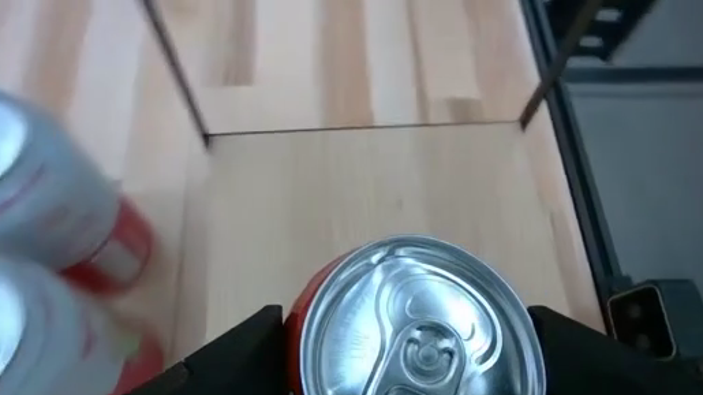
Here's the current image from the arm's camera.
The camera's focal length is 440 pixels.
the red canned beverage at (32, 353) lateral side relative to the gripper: left
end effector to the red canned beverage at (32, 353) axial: 0.036 m
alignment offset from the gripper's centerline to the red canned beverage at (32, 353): left by 0.128 m; down by 0.031 m
